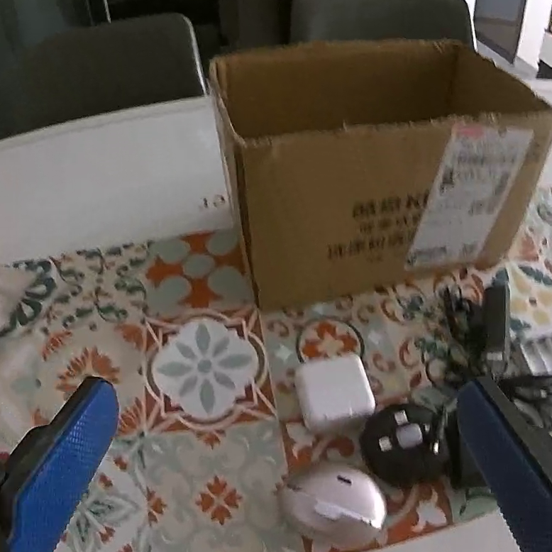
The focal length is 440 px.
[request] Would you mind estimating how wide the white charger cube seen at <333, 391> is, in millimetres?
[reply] around 46 millimetres
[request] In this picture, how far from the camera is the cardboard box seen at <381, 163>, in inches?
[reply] around 10 inches
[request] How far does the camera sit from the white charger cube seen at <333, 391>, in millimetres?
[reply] around 265 millimetres
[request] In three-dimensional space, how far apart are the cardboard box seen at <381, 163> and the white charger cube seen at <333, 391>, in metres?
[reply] around 0.14 metres
